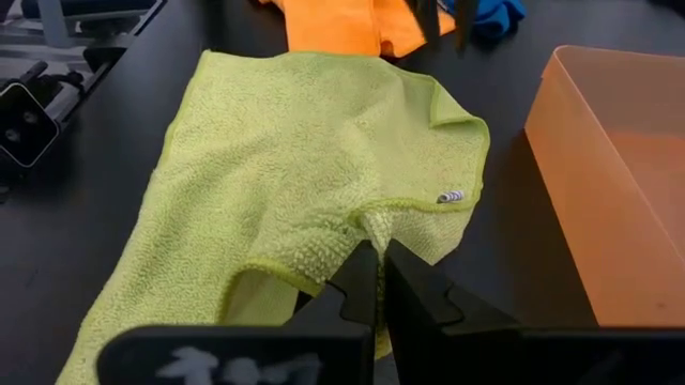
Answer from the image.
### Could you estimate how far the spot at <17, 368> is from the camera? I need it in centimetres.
Somewhere near 15.9 cm.

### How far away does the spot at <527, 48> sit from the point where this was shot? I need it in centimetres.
Depth: 39.9 cm.

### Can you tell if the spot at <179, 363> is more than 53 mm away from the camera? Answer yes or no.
no

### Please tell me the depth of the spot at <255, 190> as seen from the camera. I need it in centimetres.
I'd say 22.5 cm.

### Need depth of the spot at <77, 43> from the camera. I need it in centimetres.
The spot at <77, 43> sits about 112.5 cm away.

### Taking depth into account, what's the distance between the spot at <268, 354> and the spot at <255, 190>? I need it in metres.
They're about 0.198 m apart.

